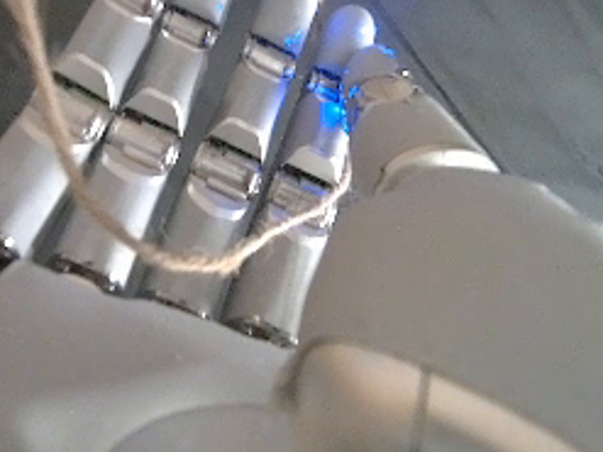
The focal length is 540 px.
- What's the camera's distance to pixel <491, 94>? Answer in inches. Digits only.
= 22.7
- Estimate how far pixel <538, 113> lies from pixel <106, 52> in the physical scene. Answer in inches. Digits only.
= 22.8
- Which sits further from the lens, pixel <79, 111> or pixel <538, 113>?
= pixel <538, 113>
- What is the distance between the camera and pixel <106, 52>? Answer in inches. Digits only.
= 4.1
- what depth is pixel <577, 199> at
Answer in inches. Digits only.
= 25.3
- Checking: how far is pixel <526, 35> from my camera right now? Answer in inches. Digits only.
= 23.3
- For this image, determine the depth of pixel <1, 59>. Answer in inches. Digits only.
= 13.7
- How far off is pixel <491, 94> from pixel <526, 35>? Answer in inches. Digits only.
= 2.8
